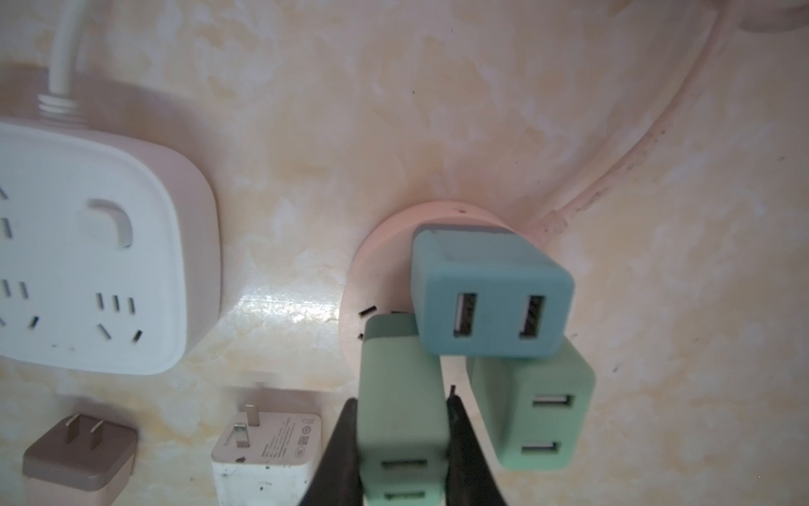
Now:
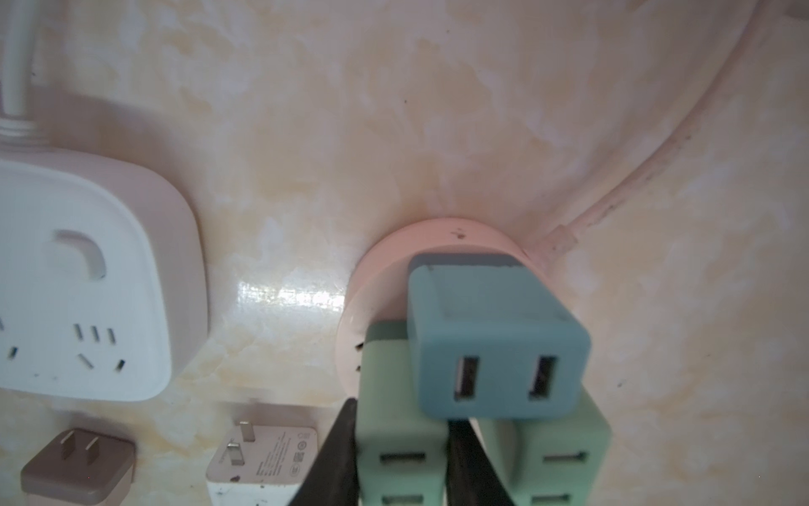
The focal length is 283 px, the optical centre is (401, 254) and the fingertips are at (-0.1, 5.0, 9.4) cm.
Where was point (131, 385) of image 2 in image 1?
[146, 357]
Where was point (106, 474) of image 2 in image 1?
[109, 459]
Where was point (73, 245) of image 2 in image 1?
[105, 212]
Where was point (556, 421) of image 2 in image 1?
[544, 362]
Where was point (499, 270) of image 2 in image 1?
[495, 235]
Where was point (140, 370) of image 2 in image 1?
[156, 342]
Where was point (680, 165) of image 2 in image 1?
[658, 156]
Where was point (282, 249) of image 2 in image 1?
[295, 230]
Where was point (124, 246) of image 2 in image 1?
[151, 216]
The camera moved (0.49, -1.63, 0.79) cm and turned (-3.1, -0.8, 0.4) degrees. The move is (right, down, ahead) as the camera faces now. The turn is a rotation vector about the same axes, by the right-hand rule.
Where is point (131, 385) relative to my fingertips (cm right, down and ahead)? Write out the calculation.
Match in image 1: (146, 357)
Lens distortion: small
Without the rotation = (146, 357) rotated by (3.1, 0.8, -0.4) degrees = (158, 341)
Disparity in y = 341 - 385 = -44 px
Pixels from centre = 341 - 254 = 87 px
Depth = (focal length * move down - pixels from centre * move ahead) / disparity = (283 * (-1.63) - 87 * 0.79) / (-44) = (-461.29 - 68.73) / (-44) = -530.02 / (-44) = 12.0 cm
Right of the camera ~ -11.5 cm
Down from the camera ~ 5.2 cm
From the fingertips = (right, down, depth) - fingertips = (-11.5, 5.2, 12.0) - (-0.1, 5.0, 9.4) = (-11.4, 0.2, 2.6) cm
If I closed now, would that point be between the fingertips? no
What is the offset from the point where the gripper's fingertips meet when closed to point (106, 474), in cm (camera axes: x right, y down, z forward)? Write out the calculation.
Match in image 1: (109, 459)
Lens distortion: small
Without the rotation = (109, 459) rotated by (3.1, 0.8, -0.4) degrees = (129, 436)
Disparity in y = 436 - 474 = -38 px
Pixels from centre = 436 - 254 = 182 px
Depth = (focal length * move down - pixels from centre * move ahead) / disparity = (283 * (-1.63) - 182 * 0.79) / (-38) = (-461.29 - 143.78) / (-38) = -605.07 / (-38) = 15.9 cm
Right of the camera ~ -16.7 cm
Down from the camera ~ 11.6 cm
From the fingertips = (right, down, depth) - fingertips = (-16.7, 11.6, 15.9) - (-0.1, 5.0, 9.4) = (-16.6, 6.6, 6.5) cm
If I closed now, would that point be between the fingertips? no
